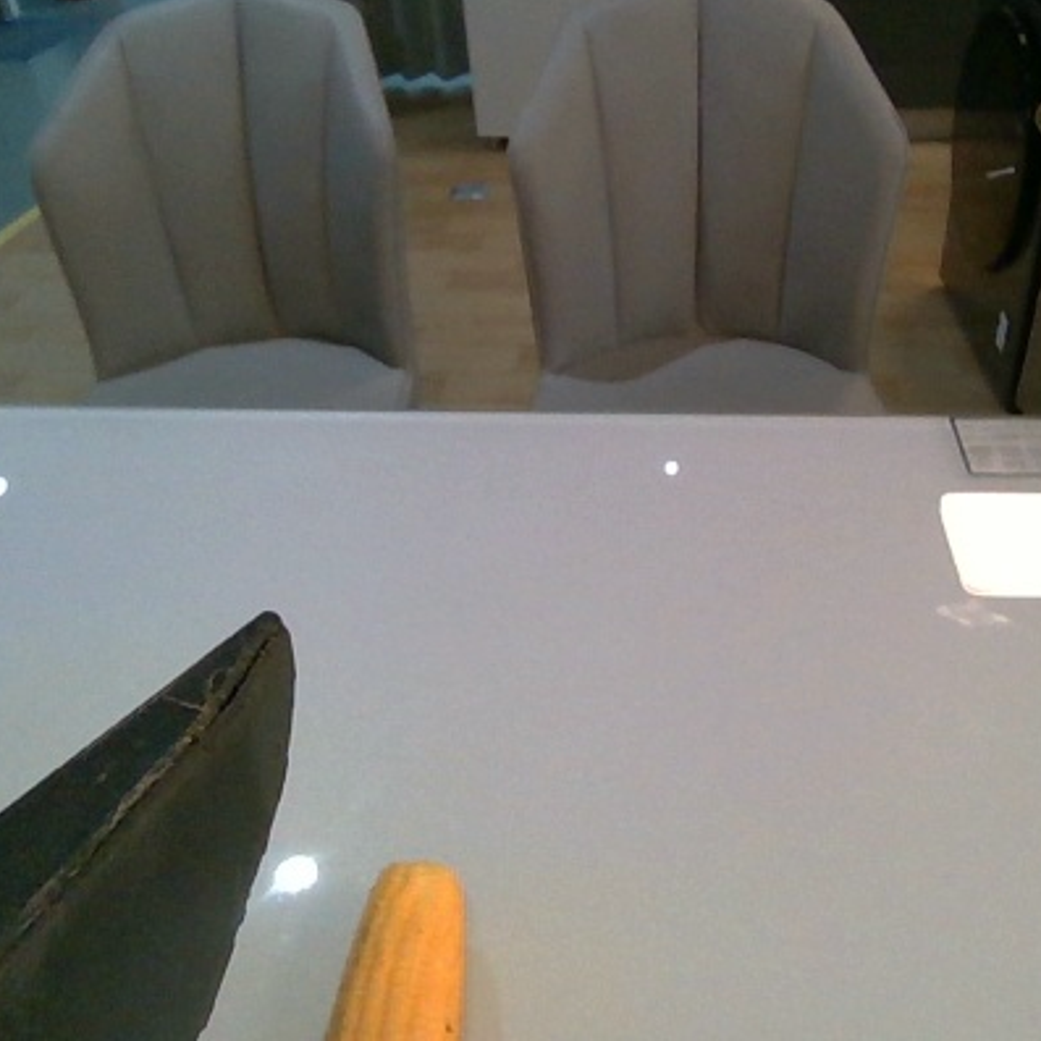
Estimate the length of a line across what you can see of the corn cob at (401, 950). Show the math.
Real size: about 4.2 cm
Opposite edges: (352, 950), (465, 950)
Apparent size = 465 - 352 = 113 px
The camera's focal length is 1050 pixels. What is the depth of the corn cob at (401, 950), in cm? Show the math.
Distance from the camera = focal length * real size / apparent size = 1050 * 4.2 / 113 = 39.0 cm
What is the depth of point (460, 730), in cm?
54.1
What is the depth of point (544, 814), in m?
0.493
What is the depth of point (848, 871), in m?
0.471
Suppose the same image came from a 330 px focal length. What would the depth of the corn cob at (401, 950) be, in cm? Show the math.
Distance from the camera = focal length * real size / apparent size = 330 * 4.2 / 113 = 12.3 cm
